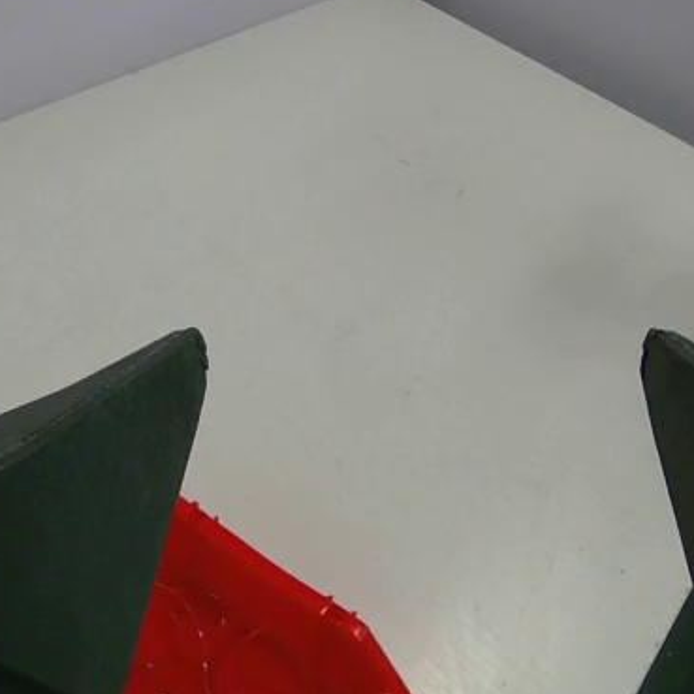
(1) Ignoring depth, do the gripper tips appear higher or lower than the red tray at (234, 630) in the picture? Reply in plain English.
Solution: In the picture, the gripper tips appear higher than the red tray at (234, 630).
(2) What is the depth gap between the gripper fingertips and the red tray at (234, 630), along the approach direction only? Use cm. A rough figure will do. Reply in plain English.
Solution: In the pointing direction, the distance still to close between the jaws and the red tray at (234, 630) is 2 centimeters.
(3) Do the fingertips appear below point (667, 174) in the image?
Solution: Yes.
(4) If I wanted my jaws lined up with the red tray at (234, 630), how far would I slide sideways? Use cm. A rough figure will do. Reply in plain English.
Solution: The sideways correction needed to align the end effector with the red tray at (234, 630) is 11 centimeters to the left.
